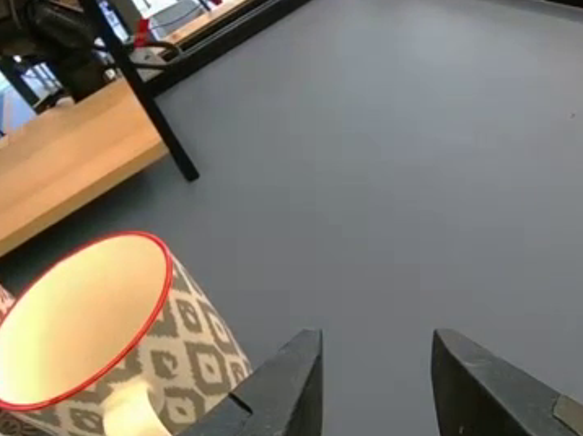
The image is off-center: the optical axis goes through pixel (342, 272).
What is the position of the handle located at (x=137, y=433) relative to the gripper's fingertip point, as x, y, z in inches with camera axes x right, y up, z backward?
(-3.1, -1.4, -2.7)
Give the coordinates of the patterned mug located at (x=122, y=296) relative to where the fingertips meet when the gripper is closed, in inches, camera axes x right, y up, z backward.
(-4.0, 0.4, -4.4)
